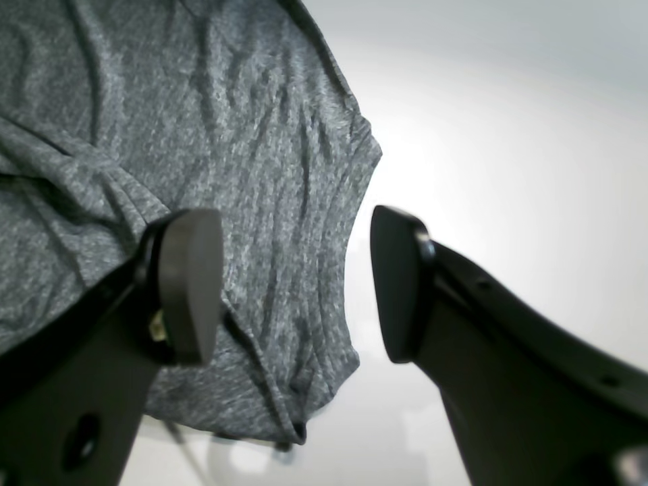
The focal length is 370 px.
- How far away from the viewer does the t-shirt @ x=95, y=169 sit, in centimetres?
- 22.2 cm.
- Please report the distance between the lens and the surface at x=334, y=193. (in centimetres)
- 25.2 cm.
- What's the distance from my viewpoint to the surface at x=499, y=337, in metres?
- 0.065 m.
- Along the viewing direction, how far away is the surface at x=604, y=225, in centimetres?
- 29.2 cm.
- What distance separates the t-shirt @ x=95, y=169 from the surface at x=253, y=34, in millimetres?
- 162 mm.
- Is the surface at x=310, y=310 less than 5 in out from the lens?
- No.
